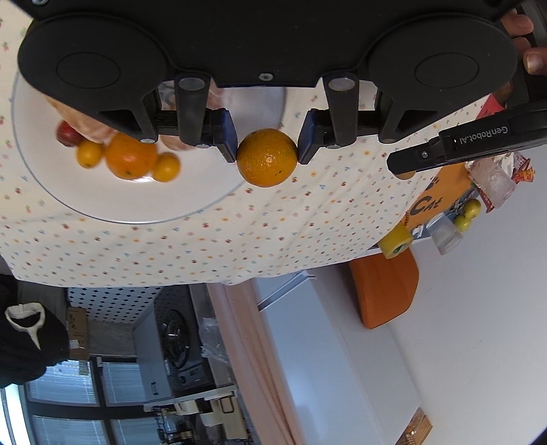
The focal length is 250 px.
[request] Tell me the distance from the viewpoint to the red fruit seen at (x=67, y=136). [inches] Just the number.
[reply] 5.4
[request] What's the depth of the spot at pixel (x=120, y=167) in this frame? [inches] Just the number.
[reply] 6.6
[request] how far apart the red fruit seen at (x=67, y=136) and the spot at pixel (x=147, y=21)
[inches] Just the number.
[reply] 6.3
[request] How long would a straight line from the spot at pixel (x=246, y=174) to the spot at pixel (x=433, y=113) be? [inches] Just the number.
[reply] 3.8
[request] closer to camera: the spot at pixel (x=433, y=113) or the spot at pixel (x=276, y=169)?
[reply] spot at pixel (x=433, y=113)
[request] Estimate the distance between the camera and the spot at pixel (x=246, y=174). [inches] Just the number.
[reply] 5.4
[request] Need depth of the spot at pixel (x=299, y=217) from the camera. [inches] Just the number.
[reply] 14.1
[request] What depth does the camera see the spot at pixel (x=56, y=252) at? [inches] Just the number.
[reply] 9.9
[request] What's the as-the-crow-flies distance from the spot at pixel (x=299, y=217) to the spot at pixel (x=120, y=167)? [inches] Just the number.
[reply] 9.9
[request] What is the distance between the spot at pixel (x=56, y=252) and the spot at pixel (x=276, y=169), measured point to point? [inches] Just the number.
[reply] 12.3
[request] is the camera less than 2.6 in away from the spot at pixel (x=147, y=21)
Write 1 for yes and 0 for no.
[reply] 1
